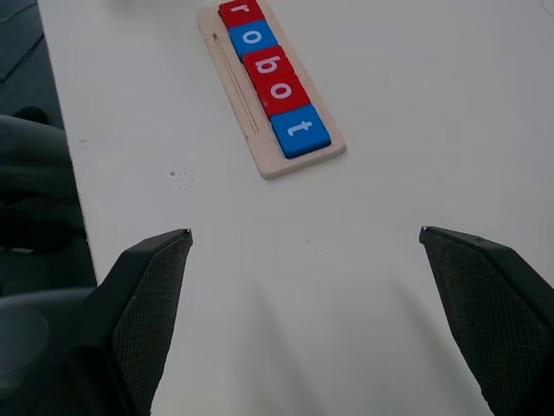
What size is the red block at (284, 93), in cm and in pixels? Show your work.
Real size ~ 3.0 cm
Edges: (261, 102), (302, 87)
Size in the image = sqrt((302 - 261)**2 + (102 - 87)**2) = 44 px
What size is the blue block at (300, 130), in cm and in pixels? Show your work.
Real size ~ 3.0 cm
Edges: (278, 139), (322, 123)
Size in the image = sqrt((322 - 278)**2 + (139 - 123)**2) = 47 px
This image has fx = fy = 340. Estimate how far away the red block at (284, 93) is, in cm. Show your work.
Distance from the camera = focal length * real size / size in the image = 340 * 3.0 / 44 = 23.2 cm
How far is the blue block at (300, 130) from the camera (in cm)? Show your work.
Distance from the camera = focal length * real size / size in the image = 340 * 3.0 / 47 = 21.7 cm
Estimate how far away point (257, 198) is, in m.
0.20
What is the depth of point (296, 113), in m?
0.22
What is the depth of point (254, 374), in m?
0.16
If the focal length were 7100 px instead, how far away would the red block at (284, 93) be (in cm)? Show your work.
Distance from the camera = focal length * real size / size in the image = 7100 * 3.0 / 44 = 484.1 cm
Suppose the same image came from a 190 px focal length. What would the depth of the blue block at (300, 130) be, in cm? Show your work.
Distance from the camera = focal length * real size / size in the image = 190 * 3.0 / 47 = 12.1 cm
